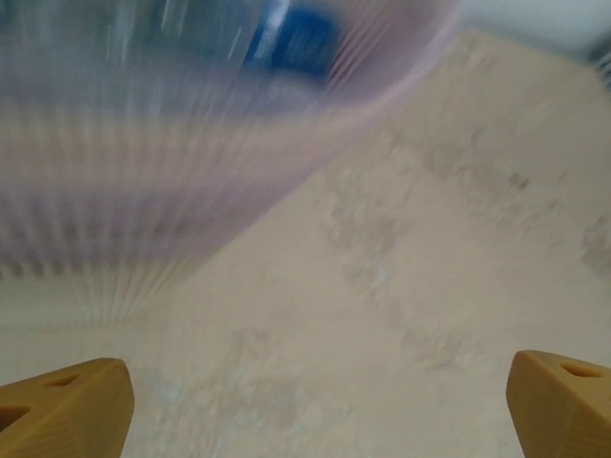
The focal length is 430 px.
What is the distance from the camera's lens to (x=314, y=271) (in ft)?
1.34

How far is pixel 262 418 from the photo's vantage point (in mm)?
345

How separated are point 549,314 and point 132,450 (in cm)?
46.6

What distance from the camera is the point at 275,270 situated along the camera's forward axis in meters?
0.39

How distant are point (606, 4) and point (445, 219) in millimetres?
630

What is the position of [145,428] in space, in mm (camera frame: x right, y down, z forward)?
(-114, 142, 311)

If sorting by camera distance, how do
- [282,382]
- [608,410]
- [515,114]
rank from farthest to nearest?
[515,114]
[282,382]
[608,410]

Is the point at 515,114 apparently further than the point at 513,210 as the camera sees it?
Yes

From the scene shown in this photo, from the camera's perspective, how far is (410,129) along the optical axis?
0.53m

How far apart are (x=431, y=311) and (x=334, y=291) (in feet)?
0.37

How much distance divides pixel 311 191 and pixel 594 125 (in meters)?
0.58

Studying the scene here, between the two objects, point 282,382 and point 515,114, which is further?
point 515,114

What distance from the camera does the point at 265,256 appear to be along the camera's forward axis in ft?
1.29

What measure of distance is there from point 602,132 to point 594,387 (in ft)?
2.67

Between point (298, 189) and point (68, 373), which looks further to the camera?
point (298, 189)

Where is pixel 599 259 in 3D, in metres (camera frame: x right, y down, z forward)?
(0.410, 0.042, 0.591)

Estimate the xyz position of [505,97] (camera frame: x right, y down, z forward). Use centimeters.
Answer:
(30.2, -19.8, 63.7)

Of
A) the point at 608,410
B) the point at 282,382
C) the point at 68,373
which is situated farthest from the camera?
the point at 282,382

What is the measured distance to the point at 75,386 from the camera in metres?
0.08

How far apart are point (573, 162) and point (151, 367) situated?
655 mm

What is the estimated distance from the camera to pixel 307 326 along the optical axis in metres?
0.39

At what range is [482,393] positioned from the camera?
0.44 m

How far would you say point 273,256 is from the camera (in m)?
0.40
